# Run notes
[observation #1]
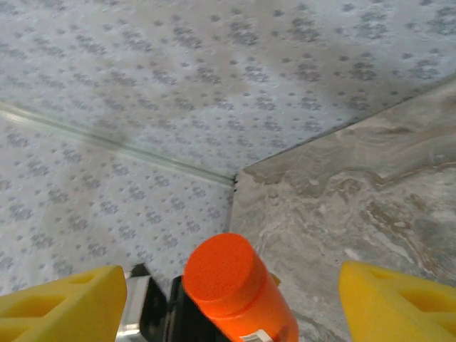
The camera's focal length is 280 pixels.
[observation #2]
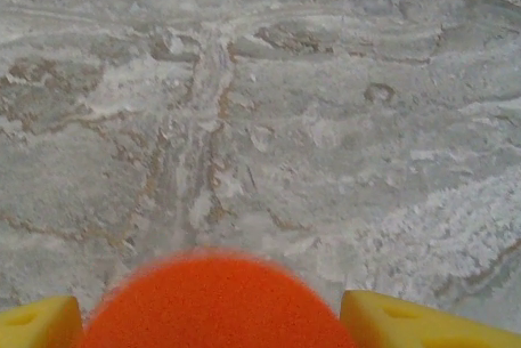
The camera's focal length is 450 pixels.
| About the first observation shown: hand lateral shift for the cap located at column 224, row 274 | Left 0.4 centimetres. |
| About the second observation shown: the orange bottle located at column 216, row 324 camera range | 7.5 centimetres. |
